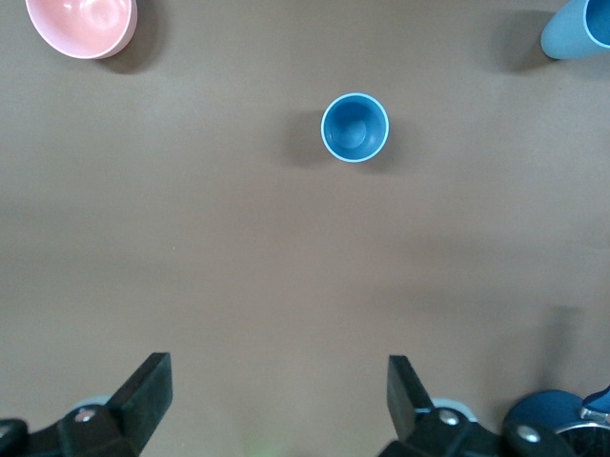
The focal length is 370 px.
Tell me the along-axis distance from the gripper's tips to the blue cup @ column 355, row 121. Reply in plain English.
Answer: 38.5 cm or so.
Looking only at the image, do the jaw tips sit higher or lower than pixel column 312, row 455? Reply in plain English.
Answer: The jaw tips are higher in the image.
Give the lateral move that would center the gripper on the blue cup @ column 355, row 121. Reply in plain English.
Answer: Close to 8.2 cm right.
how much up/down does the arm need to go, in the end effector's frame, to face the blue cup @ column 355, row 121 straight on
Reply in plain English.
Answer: Target offset 17.2 cm up.
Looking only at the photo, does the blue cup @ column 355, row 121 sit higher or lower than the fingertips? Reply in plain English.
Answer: The blue cup @ column 355, row 121 is higher in the photo.
